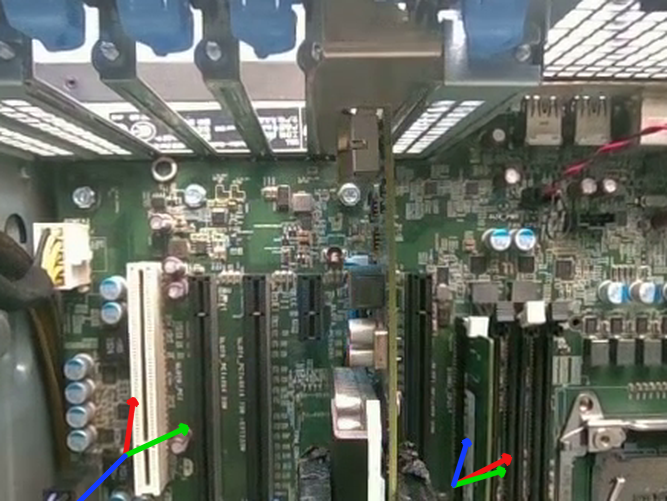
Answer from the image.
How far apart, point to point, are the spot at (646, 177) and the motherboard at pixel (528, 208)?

approx. 0.047m

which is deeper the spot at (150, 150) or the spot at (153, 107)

the spot at (150, 150)

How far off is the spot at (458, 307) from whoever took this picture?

approx. 0.231m

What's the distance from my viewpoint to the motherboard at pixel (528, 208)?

approx. 0.231m

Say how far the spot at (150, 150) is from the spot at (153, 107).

approx. 0.069m

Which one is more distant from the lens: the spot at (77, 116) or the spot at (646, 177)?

the spot at (646, 177)

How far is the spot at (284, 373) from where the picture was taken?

approx. 0.229m

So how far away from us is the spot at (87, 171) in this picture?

approx. 0.225m

